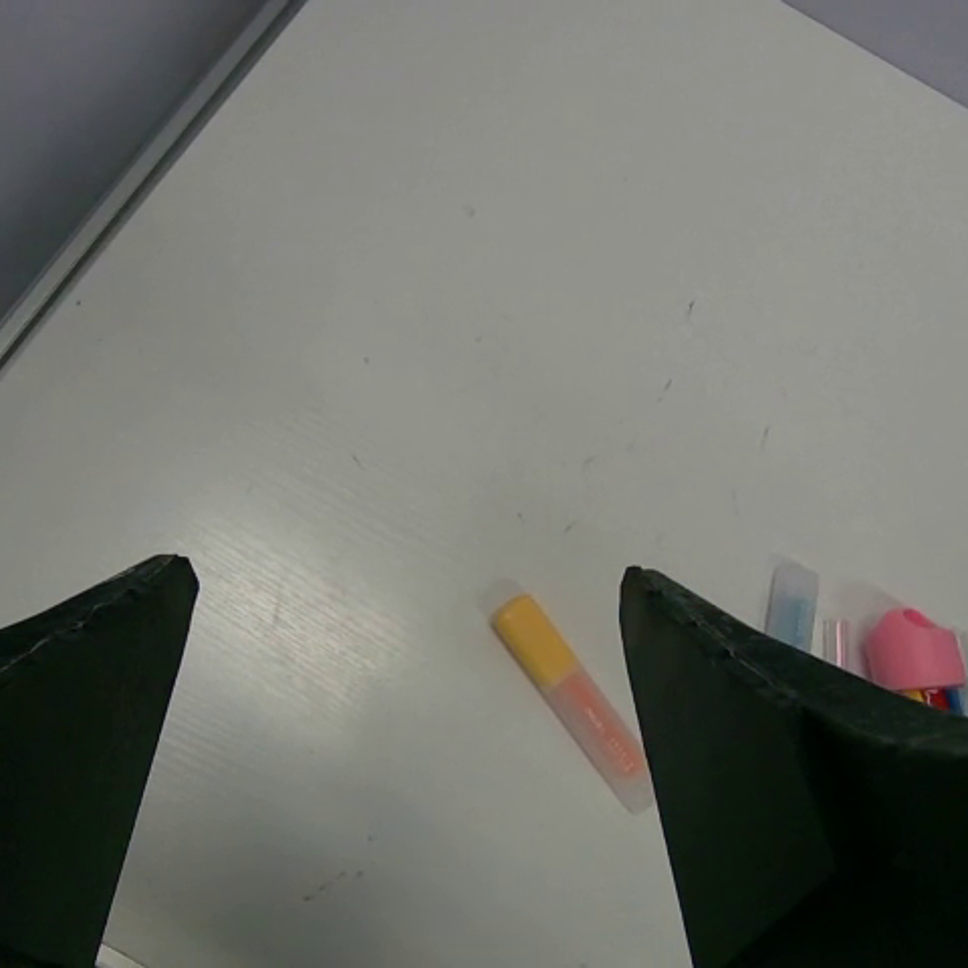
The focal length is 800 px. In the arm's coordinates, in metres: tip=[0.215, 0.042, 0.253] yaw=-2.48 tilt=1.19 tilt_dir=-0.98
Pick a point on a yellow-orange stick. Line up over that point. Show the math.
Yellow-orange stick: pixel (573, 696)
Spot straight below the gripper: (331, 673)
Offset right in the image ≈ 0.115 m
Offset up in the image ≈ -0.008 m
Image right, in the arm's axes = (cos(yaw), sin(yaw)) = (cos(-2.48), sin(-2.48)) = (-0.789, -0.614)
Image up, in the arm's axes = (-sin(yaw), cos(yaw)) = (0.614, -0.789)
Move = offset right × image right + offset up × image up = 0.115 × (-0.789, -0.614) + (-0.008) × (0.614, -0.789) = (-0.096, -0.064) m
New position = tip + move = (0.215, 0.042) + (-0.096, -0.064) = (0.119, -0.022) m
Distance to move = √((-0.096)² + (-0.064)²) = 0.115 m
Already lined up (within 0.02 m)? 0.115 ≥ 0.02, so no
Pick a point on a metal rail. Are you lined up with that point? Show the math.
Metal rail: pixel (41, 293)
Spot straight below the gripper: (331, 673)
Offset right in the image ≈ -0.162 m
Offset up in the image ≈ 0.193 m
Image right, in the arm's axes = (cos(yaw), sin(yaw)) = (cos(-2.48), sin(-2.48)) = (-0.789, -0.614)
Image up, in the arm's axes = (-sin(yaw), cos(yaw)) = (0.614, -0.789)
Move = offset right × image right + offset up × image up = -0.162 × (-0.789, -0.614) + 0.193 × (0.614, -0.789) = (0.246, -0.053) m
New position = tip + move = (0.215, 0.042) + (0.246, -0.053) = (0.461, -0.011) m
Distance to move = √(0.246² + (-0.053)²) = 0.252 m
Lined up (within 0.02 m)? 0.252 ≥ 0.02, so no
